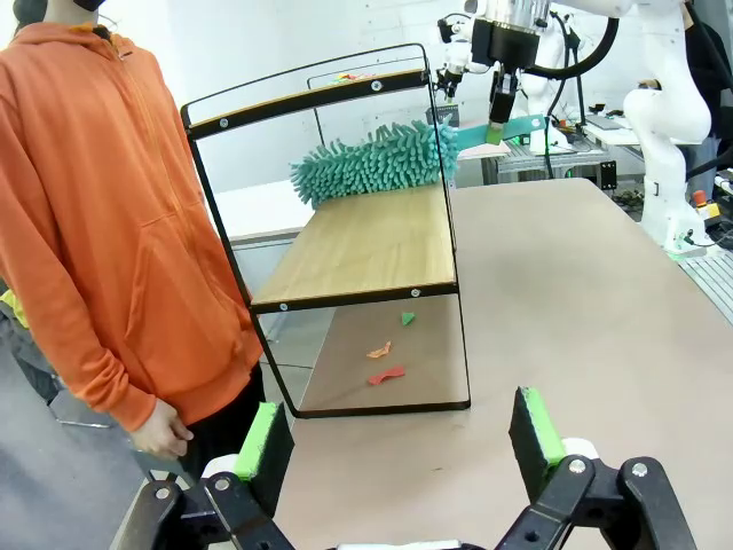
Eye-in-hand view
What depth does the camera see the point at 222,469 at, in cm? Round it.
10 cm.

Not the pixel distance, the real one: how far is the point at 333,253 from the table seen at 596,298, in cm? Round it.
39 cm.

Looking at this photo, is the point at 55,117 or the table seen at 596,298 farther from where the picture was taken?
The table seen at 596,298.

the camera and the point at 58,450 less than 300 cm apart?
Yes.

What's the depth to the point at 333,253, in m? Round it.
0.46 m.

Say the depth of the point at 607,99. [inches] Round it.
113 in.

